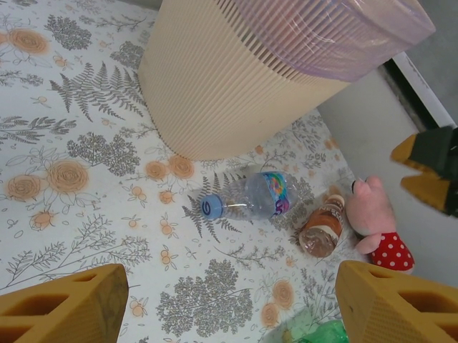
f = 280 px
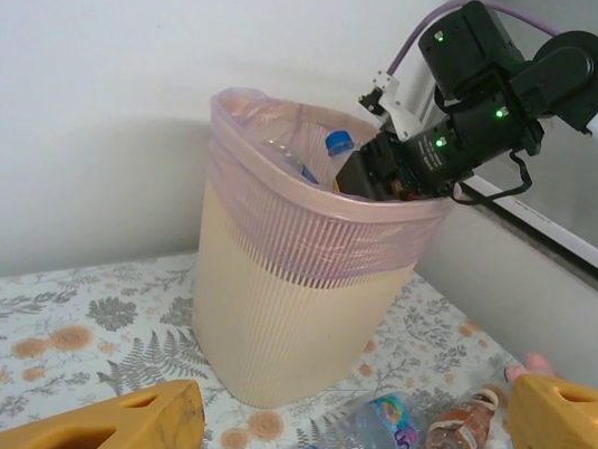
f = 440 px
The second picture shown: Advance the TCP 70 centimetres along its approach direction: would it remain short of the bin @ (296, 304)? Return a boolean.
false

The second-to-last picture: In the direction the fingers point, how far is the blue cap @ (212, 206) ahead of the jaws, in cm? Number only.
23.7

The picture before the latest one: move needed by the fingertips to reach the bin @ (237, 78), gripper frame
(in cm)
right 0.7; up 3.4; forward 23.5

